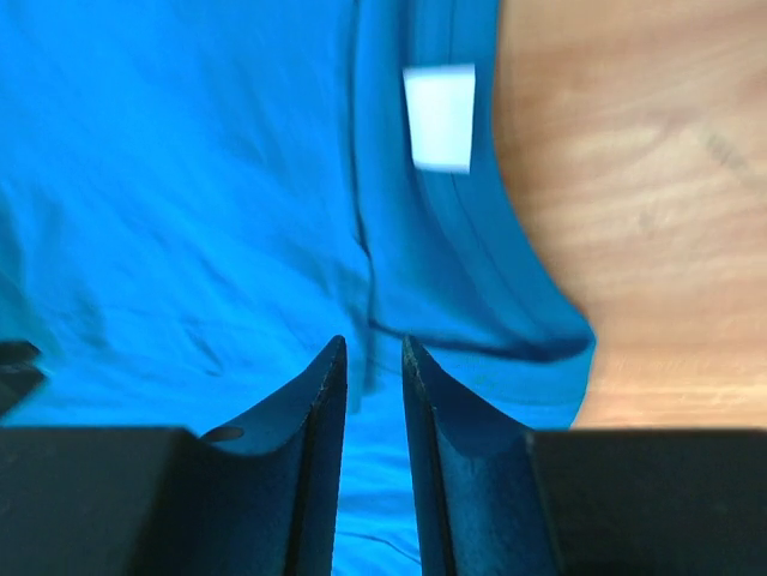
[request] Can u tell how long the small white label at <440, 90> is
Give it in millimetres. A rough figure will do. Digits only.
[reply] 29
[request] Looking at this photo, is the fabric at <217, 204> or the small white label at <440, 90> farther from where the picture was taken?
[reply] fabric
